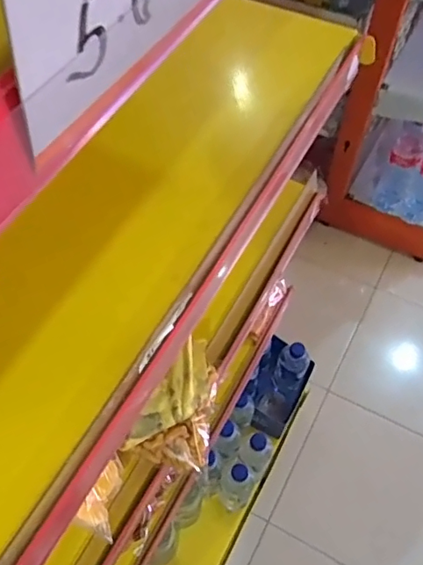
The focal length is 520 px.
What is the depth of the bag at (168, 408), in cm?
54.2
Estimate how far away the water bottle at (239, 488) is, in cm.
104.9
